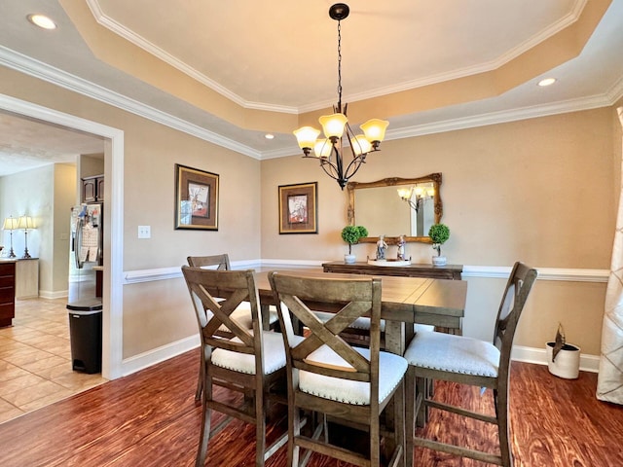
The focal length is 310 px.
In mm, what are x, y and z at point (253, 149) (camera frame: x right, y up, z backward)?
(-774, 1126, -4117)

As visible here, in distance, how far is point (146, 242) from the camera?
2.86 metres

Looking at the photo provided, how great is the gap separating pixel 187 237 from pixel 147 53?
5.55 feet

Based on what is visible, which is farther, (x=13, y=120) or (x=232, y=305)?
(x=13, y=120)

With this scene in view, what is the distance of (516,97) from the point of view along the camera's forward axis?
2.70 meters

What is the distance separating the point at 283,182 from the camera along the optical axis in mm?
4176

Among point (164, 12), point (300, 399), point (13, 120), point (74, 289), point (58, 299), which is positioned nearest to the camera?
point (300, 399)

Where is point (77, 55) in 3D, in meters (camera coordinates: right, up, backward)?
(-1.57, 1.19, -2.06)

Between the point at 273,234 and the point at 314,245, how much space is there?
2.18ft

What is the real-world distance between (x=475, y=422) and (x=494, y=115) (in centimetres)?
270

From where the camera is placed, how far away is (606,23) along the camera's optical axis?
180 cm

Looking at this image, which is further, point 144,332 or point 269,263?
point 269,263

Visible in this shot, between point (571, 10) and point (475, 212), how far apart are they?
1684mm

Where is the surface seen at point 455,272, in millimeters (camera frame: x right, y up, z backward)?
(1321, -363, -2832)

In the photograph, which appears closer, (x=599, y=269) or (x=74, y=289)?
(x=599, y=269)

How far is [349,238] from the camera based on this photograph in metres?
3.57

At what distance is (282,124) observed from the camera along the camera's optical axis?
3453 mm

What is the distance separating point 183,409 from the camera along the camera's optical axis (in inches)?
83.7

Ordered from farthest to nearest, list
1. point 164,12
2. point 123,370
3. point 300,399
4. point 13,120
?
point 13,120, point 123,370, point 164,12, point 300,399

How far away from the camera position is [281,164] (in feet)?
13.8

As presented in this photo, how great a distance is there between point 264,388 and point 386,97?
2.84 meters

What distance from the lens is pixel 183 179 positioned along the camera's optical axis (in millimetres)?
3205

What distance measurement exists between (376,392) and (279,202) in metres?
3.26
